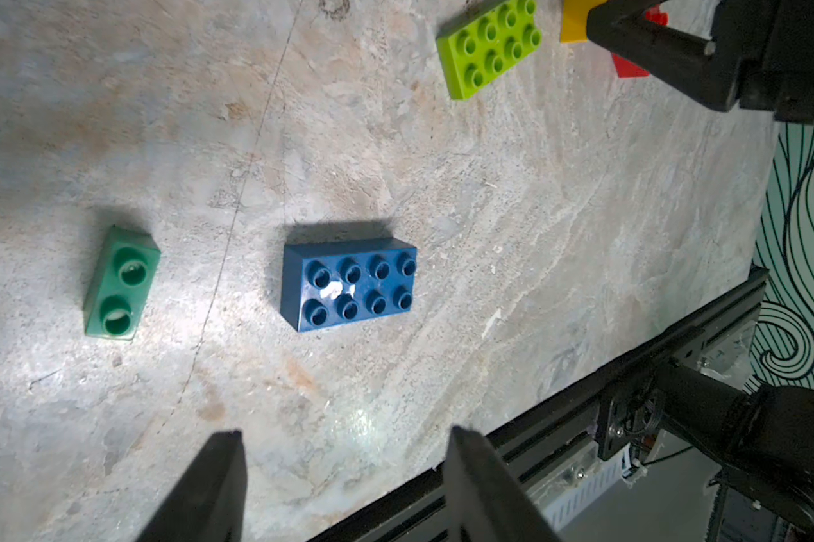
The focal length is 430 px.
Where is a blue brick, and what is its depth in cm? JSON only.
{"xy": [344, 280], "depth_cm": 18.8}
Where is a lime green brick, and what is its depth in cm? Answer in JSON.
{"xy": [498, 37], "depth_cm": 22.3}
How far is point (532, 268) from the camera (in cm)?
29.6
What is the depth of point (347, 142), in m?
0.201
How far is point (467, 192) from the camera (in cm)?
24.9
